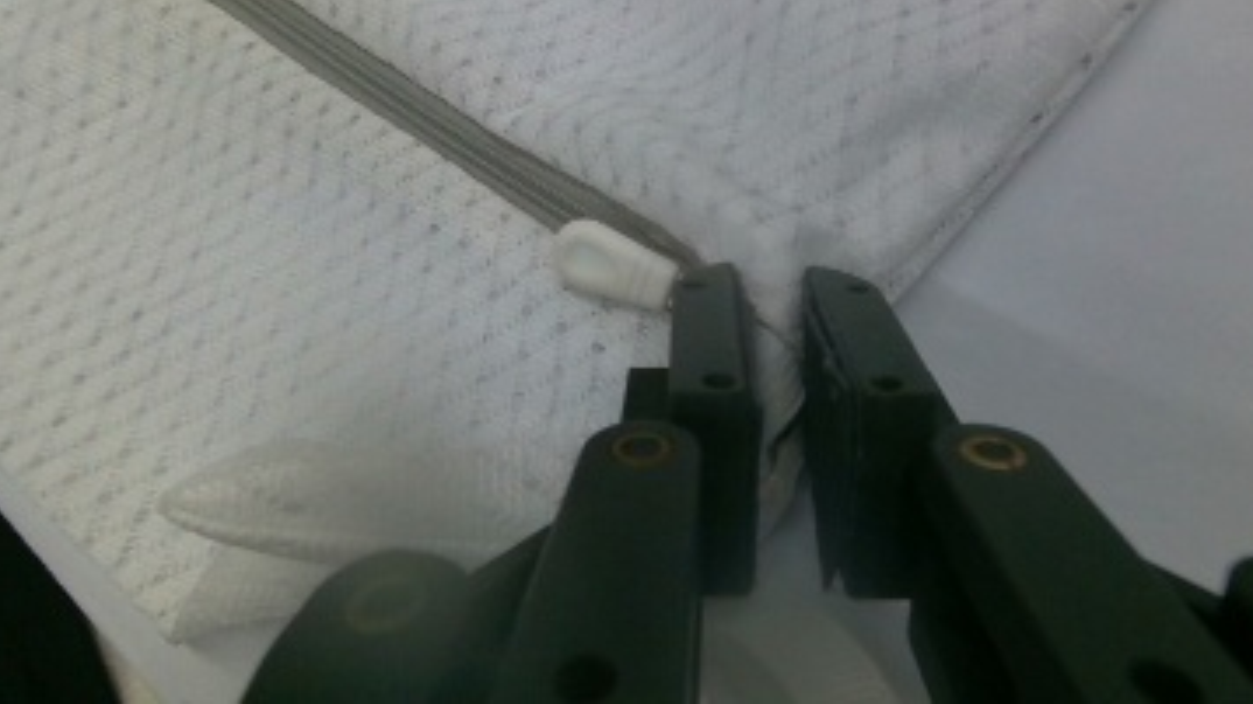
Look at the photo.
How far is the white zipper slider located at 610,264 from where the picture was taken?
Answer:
I'd estimate 10 centimetres.
